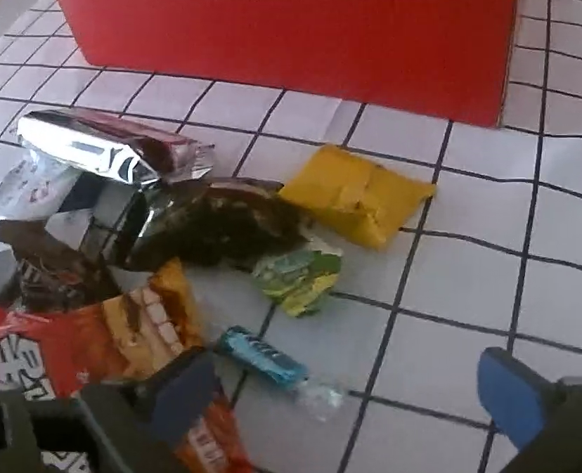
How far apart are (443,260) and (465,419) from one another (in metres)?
0.066

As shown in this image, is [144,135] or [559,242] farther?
[144,135]

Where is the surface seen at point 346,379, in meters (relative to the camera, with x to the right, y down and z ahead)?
(0.019, 0.051, 0.182)

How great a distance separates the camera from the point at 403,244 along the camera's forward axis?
21.0 cm

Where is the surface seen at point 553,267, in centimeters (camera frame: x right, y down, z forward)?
(10.5, 1.3, 19.1)

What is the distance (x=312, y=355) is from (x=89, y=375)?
0.263 ft

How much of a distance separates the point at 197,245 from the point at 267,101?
111 millimetres

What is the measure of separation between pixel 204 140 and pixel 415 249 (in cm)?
12.4

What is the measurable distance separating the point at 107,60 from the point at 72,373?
230mm

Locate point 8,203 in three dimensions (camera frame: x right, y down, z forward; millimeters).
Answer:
(-148, -17, 244)

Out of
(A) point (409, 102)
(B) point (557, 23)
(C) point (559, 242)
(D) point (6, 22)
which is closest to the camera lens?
(C) point (559, 242)

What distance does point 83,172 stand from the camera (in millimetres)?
245

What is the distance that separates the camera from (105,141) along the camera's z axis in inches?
8.66

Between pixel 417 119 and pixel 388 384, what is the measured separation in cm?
13.4

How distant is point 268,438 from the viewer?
0.571ft

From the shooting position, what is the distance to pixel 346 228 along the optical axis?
8.05 inches

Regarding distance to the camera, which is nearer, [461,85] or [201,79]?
[461,85]

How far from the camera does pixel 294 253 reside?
0.647 ft

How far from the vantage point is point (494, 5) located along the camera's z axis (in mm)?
179

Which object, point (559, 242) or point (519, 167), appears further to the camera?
point (519, 167)

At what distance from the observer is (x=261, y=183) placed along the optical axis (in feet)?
0.705

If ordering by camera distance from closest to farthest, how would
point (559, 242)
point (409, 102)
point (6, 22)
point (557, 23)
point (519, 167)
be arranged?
point (559, 242) → point (519, 167) → point (409, 102) → point (557, 23) → point (6, 22)

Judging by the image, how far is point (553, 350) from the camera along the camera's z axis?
173 mm
